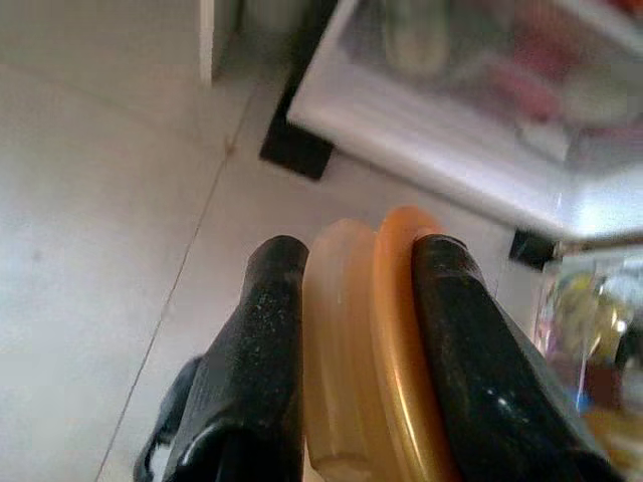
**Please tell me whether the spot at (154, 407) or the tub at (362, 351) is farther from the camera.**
the spot at (154, 407)

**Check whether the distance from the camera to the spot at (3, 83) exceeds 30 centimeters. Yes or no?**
yes

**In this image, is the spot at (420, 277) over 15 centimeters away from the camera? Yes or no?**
no

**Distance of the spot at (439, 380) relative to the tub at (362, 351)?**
1.6 centimeters

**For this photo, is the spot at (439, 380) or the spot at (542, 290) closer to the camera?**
the spot at (439, 380)

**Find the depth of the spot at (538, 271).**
85.3 centimeters

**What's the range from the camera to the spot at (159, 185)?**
66.2 centimeters

